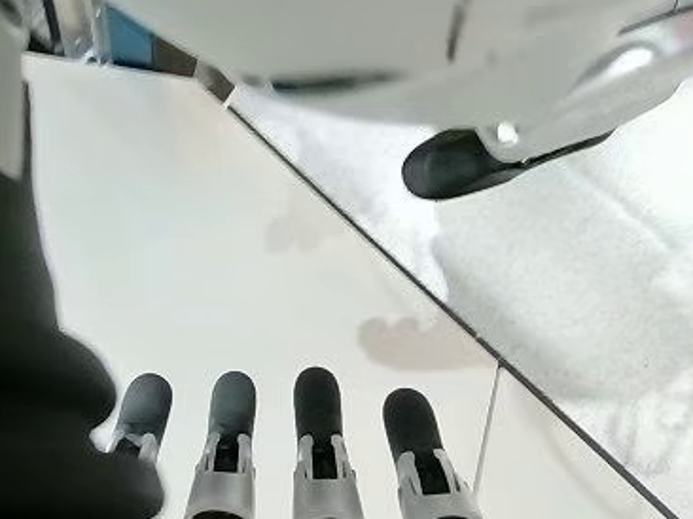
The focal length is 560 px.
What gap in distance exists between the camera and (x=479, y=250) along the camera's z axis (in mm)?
658

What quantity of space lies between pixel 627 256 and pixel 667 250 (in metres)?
0.03

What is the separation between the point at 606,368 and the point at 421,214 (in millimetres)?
250

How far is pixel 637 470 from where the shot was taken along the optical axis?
621 mm

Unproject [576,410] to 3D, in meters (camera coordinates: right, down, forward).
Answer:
(0.241, 0.162, 0.636)

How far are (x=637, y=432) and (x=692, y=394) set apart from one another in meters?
0.06

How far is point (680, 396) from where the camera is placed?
605 mm

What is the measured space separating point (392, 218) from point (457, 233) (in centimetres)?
7.6

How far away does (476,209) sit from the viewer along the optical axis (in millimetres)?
654

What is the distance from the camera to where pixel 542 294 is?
25.13 inches

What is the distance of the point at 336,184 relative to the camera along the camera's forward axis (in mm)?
711

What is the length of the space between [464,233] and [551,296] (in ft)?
0.36

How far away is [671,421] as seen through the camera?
60.9 centimetres

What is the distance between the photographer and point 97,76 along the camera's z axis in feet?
1.48

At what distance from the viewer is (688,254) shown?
59.1cm

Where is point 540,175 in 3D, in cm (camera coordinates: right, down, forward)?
(19.3, -8.4, 62.8)

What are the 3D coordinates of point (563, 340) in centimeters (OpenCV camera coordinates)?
(22.5, 8.7, 63.6)

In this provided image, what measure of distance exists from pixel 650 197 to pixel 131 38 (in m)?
0.50
